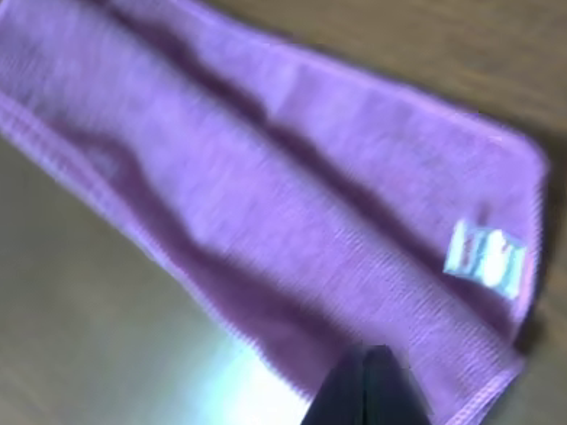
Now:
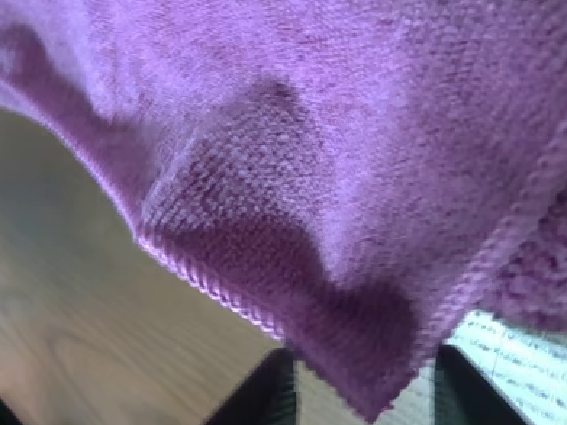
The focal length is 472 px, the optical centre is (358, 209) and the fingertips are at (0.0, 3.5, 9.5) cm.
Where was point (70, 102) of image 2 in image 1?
[159, 221]
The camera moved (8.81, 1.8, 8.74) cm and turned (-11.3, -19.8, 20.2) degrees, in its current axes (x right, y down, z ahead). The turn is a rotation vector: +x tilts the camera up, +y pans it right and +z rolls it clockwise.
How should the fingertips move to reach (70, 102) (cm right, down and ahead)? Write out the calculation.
Match in image 1: (159, 221)
Lens distortion: small
With the camera's turn undone = (159, 221) rotated by (11.3, 19.8, -20.2) degrees = (329, 167)
Disparity in x = 329 − 70 = 259 px
Pixels from centre = 329 − 358 = -29 px
Depth = (focal length × move right − pixels from centre × move ahead) ÷ disparity = (472 × 8.81 − (-29) × 8.74) ÷ 259 = (4158.32 − (-253.46)) ÷ 259 = 4411.78 ÷ 259 = 17.0 cm
Right of the camera = (x − centre x) × depth ÷ focal length = (70 − 358) × 17.0 ÷ 472 = -10.4 cm
Down from the camera = (y − centre y) × depth ÷ focal length = (102 − 209) × 17.0 ÷ 472 = -3.9 cm
Offset = (right, down, depth) − fingertips = (-10.4, -3.9, 17.0) − (0.0, 3.5, 9.5) = (-10.4, -7.4, 7.5) cm
Between the fingers? no
